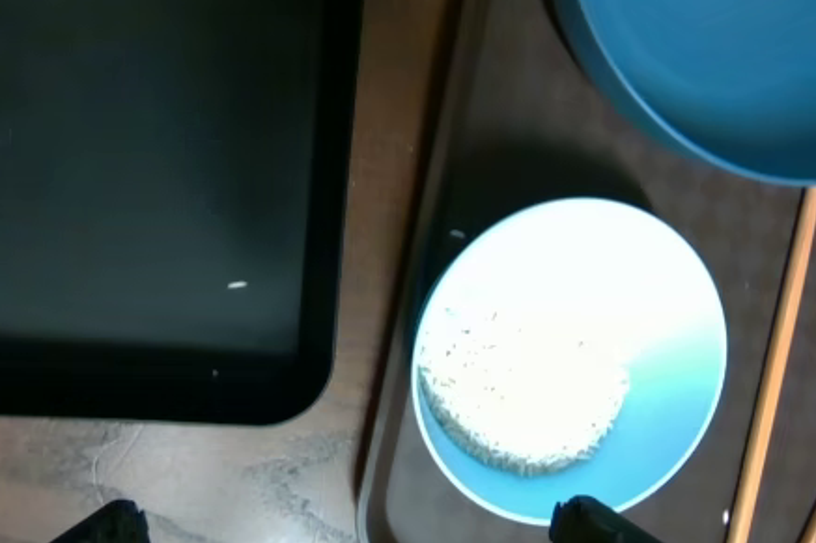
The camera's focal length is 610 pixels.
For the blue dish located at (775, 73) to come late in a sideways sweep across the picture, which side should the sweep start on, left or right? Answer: left
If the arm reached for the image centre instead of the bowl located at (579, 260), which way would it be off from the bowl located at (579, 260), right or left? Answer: left
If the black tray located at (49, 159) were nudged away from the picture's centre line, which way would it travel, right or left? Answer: left
